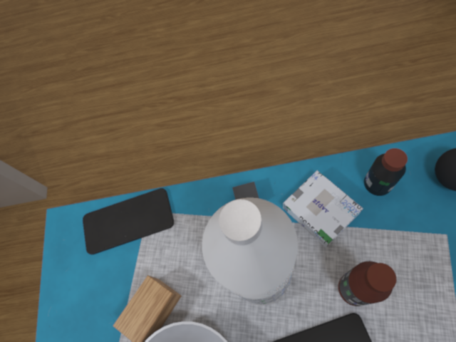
Which is the closer of the two, the block at 147,310 or the phone at 127,221?
Answer:
Should be the block.
depth from camera for the bottle at 367,283
Give it in inches.
Answer:
14.8 in.
From this vantage point, how far off is the surface at 323,88? Give it in inches.
Answer:
It's 62.0 in away.
Distance of the bottle at 367,283 relative to the block at 147,310? Give it in inches.
Answer:
They're about 11.6 in apart.
